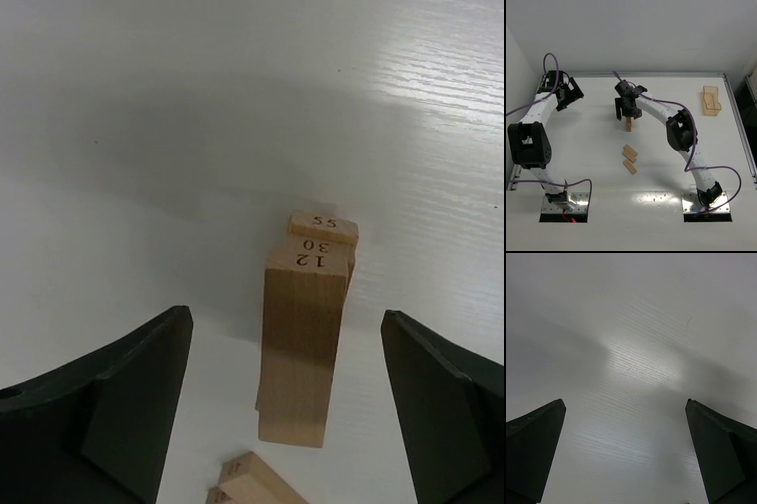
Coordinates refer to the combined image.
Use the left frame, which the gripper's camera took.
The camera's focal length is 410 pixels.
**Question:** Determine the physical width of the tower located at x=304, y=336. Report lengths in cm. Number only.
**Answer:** 2.4

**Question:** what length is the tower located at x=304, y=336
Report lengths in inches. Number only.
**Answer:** 3.4

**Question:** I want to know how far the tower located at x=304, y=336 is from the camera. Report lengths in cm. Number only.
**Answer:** 13.3

